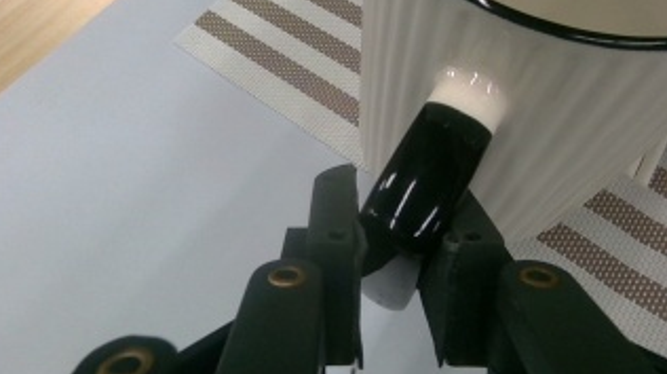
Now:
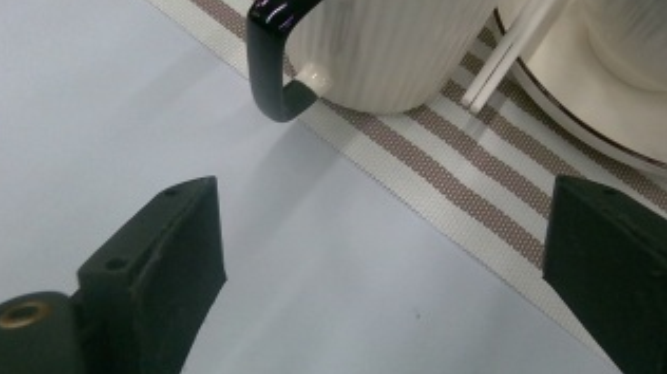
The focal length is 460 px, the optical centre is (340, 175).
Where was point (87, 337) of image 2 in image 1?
on the gripper
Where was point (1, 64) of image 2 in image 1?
[109, 178]
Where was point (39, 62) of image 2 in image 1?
[143, 171]
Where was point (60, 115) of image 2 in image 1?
[169, 227]
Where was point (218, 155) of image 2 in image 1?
hidden
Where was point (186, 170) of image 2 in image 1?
hidden
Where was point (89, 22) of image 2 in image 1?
[185, 119]
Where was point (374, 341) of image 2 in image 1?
out of view
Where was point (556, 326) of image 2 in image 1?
out of view
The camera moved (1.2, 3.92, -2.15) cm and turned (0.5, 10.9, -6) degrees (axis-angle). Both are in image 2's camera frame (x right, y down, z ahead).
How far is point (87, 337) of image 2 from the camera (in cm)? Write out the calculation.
Match in image 1: it moves with the camera, so can't triangulate
Depth ≈ 6.5 cm
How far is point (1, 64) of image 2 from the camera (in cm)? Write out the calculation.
Match in image 1: (109, 178)
Lens distortion: small
Without the rotation = (109, 178) rotated by (-0.5, -10.9, 6) degrees = (-13, 150)
Parallax in y = 150 - 64 = 86 px
Pixels from centre = 150 - 175 = -25 px
Depth = (focal length * move down - pixels from centre * move ahead) / parallax = (460 * 3.92 - (-25) * (-2.15)) / 86 = (1803.2 - 53.75) / 86 = 1749.45 / 86 = 20.3 cm
